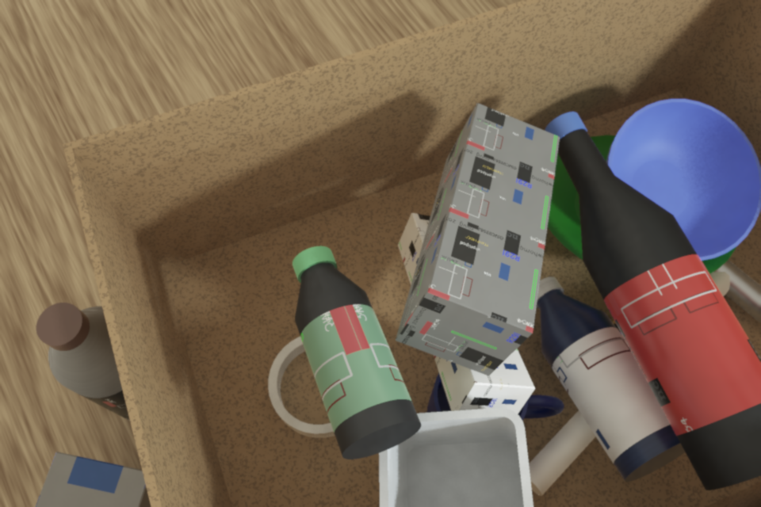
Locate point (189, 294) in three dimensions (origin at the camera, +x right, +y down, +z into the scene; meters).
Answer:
(-0.186, 0.040, 0.662)

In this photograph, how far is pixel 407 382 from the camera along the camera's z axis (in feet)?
2.058

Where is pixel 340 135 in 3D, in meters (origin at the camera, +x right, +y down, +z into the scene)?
(-0.035, -0.102, 0.587)

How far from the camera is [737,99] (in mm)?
679

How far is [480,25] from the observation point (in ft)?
1.730

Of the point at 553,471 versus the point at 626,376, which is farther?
the point at 553,471

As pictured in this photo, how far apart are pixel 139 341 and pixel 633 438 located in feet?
1.213

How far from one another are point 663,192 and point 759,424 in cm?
27.3

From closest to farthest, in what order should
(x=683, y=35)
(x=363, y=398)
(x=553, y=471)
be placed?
(x=363, y=398), (x=553, y=471), (x=683, y=35)

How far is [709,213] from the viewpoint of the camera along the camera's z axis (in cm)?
65.1

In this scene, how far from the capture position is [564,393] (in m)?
0.623

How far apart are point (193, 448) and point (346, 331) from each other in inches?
6.83

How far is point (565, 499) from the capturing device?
0.587 metres

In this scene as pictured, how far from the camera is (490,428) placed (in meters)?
0.477

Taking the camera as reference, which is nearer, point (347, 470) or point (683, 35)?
point (347, 470)

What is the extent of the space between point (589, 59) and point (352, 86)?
0.244 meters

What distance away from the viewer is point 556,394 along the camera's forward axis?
62.3 centimetres
